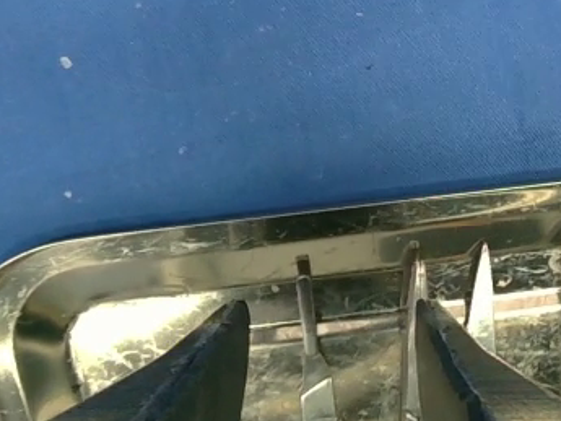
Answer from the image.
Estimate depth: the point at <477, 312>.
approximately 162 mm
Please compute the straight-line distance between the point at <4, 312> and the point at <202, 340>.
approximately 69 mm
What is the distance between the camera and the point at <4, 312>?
approximately 164 mm
